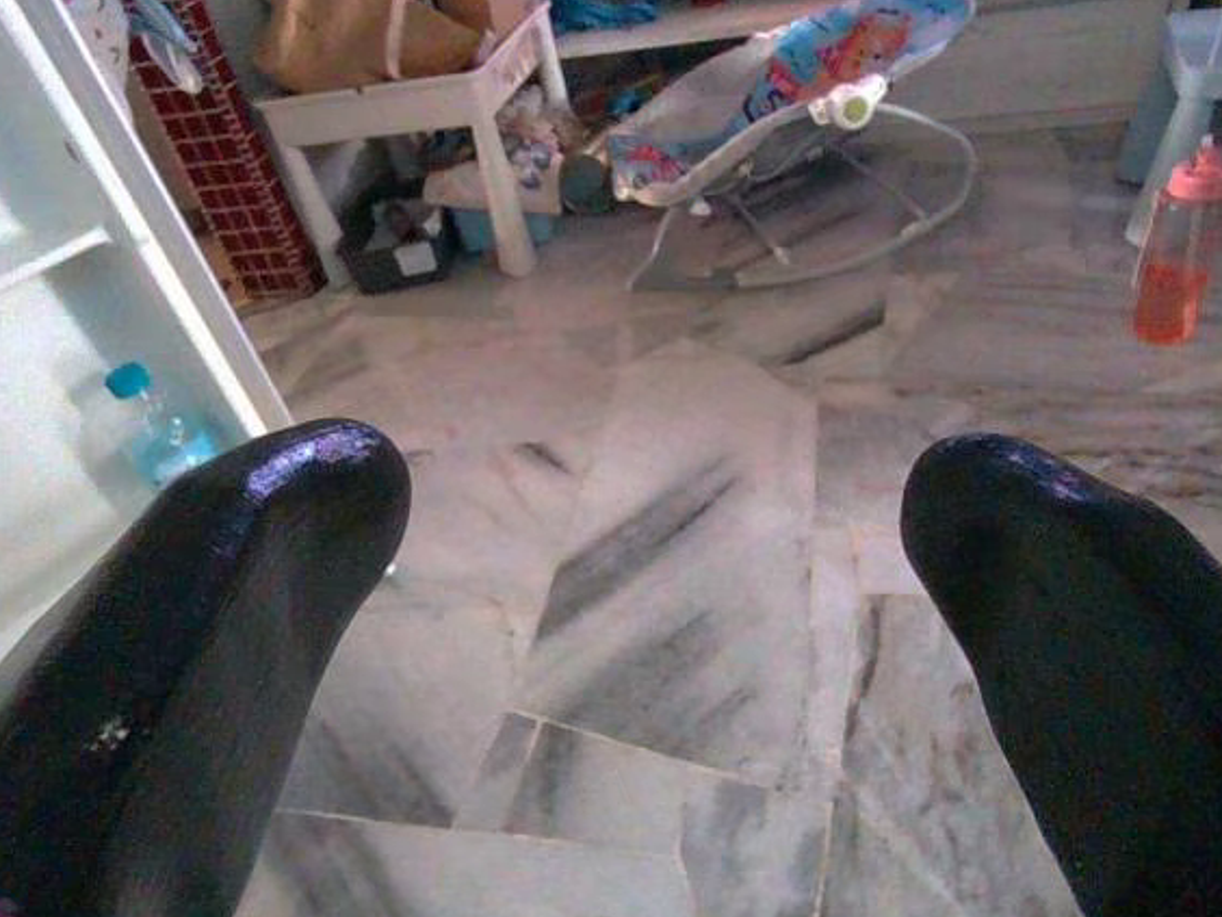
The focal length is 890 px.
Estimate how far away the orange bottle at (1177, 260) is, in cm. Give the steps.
True size ≈ 27.1 cm
Edges: (1154, 342), (1212, 142)
Size in the image = √((1212 - 1154)² + (342 - 142)²) = 208 px
Distance = focal length · true size / size in the image = 890 · 27.1 / 208 = 116.0 cm
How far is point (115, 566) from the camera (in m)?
0.065
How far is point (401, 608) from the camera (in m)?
1.118
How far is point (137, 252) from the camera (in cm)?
61.9
